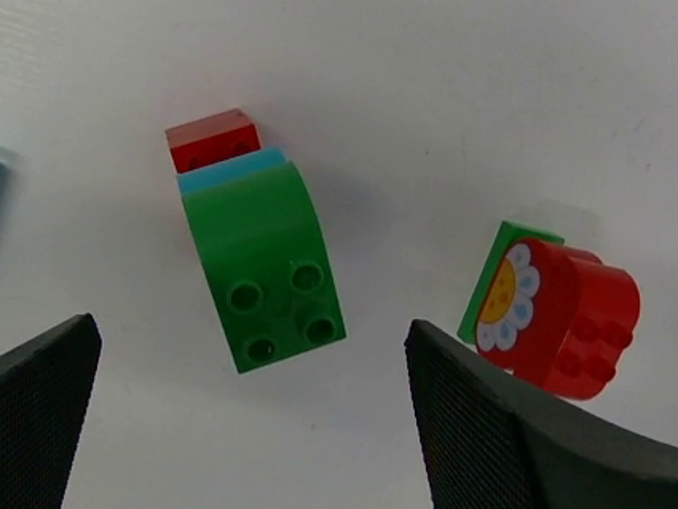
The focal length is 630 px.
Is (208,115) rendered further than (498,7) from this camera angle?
No

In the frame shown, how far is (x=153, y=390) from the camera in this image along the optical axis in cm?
28.6

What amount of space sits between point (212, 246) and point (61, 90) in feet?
0.409

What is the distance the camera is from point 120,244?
0.844 ft

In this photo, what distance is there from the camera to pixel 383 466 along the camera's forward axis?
1.123 feet

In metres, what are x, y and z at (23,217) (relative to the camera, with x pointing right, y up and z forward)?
(-0.128, 0.015, 0.241)

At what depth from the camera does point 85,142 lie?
239 millimetres

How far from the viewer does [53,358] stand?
4.54 inches

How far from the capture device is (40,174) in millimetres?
238

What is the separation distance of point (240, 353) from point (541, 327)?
0.510ft

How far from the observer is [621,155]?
31.6cm

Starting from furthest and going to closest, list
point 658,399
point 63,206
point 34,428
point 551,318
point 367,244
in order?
point 658,399 → point 367,244 → point 551,318 → point 63,206 → point 34,428

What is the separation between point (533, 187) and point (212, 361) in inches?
6.81

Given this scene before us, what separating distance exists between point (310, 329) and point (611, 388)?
10.58 inches

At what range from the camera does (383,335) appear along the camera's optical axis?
31.2cm

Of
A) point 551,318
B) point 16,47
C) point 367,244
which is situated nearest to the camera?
point 16,47

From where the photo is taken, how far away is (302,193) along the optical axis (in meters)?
0.161

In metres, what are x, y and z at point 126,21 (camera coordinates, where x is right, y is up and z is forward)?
(-0.080, 0.088, 0.228)

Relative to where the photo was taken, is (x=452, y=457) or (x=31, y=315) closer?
(x=452, y=457)

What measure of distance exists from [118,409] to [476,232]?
18.9cm

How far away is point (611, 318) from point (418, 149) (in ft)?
0.346

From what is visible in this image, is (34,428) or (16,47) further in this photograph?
(16,47)

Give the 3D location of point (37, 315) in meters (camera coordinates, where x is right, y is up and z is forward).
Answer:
(-0.130, -0.026, 0.257)
